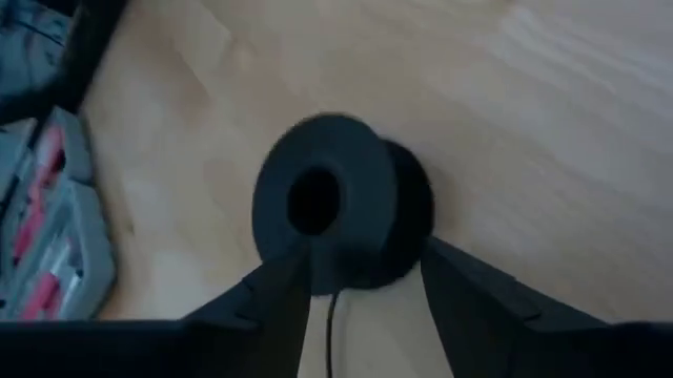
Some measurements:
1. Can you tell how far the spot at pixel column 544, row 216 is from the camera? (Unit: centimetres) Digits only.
11.2
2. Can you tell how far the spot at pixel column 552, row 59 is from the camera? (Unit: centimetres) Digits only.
11.7
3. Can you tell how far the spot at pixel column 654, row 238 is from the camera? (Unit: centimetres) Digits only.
9.5
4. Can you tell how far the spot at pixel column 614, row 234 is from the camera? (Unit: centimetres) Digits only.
10.1
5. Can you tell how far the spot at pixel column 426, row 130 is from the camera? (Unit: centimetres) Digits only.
14.1
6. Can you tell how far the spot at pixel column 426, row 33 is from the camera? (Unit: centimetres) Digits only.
14.8
